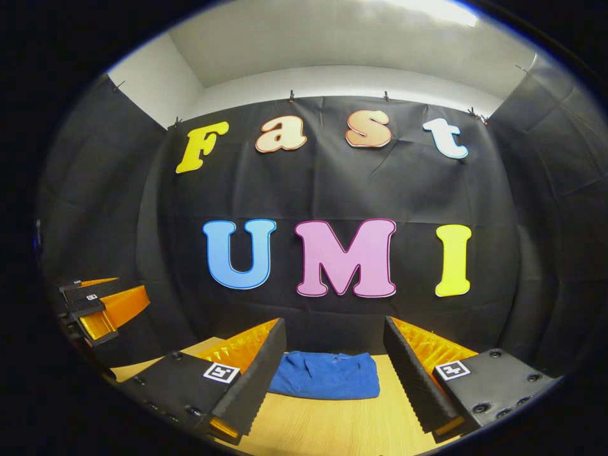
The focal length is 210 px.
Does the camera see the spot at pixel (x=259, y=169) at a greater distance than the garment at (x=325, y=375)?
yes
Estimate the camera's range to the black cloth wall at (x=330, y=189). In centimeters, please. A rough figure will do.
around 73 cm
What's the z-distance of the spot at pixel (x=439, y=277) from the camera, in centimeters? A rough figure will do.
around 60 cm
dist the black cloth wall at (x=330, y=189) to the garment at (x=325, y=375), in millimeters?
around 754 mm
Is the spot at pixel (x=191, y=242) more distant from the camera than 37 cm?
yes
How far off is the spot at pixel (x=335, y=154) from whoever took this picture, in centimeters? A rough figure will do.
around 75 cm
